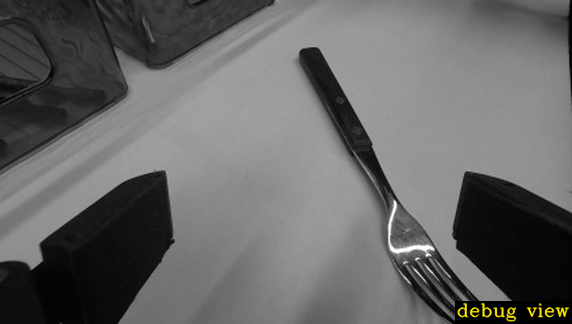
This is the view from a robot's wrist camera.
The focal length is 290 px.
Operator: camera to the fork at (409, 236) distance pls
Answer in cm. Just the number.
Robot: 14.4
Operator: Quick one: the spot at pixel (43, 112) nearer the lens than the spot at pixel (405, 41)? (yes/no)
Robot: yes
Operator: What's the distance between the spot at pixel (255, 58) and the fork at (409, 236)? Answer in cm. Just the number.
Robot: 16.4
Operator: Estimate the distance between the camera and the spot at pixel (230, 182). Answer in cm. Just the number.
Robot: 15.6
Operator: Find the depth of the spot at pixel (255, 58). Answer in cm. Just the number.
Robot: 22.3
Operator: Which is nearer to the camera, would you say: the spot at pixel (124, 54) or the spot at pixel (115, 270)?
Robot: spot at pixel (115, 270)
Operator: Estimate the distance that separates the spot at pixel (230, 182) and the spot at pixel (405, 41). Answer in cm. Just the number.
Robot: 21.3
